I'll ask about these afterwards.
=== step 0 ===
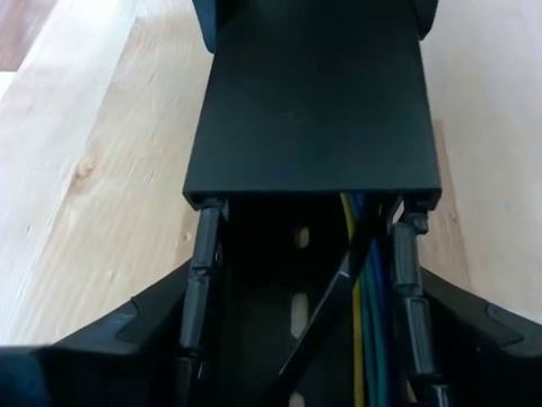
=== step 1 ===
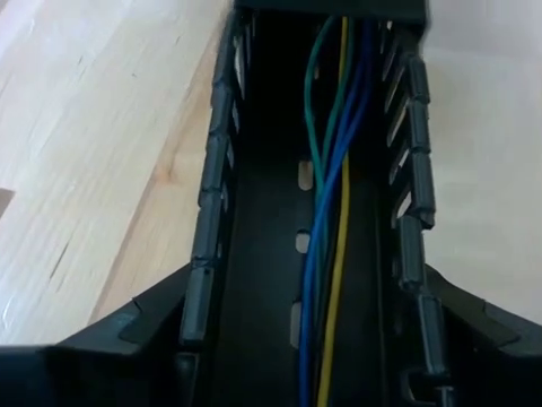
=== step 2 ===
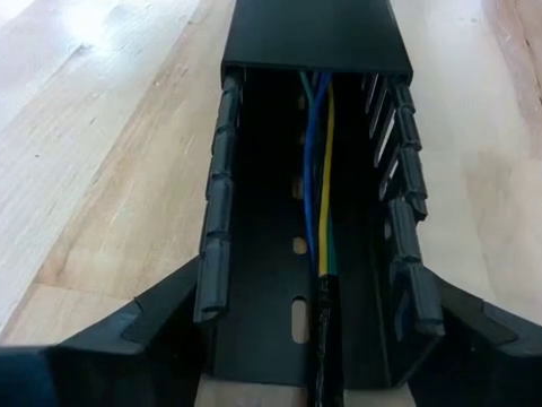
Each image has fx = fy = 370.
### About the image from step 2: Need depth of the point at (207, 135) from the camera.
133 mm

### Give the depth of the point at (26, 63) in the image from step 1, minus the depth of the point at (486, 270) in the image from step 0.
56 mm

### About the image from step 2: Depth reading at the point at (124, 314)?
68 mm

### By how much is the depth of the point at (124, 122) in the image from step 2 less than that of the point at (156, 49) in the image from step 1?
29 mm

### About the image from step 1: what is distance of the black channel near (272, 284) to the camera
103 mm

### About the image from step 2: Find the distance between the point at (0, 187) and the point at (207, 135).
69 mm

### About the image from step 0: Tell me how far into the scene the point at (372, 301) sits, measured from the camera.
84 mm

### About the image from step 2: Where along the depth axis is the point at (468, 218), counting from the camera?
120 mm

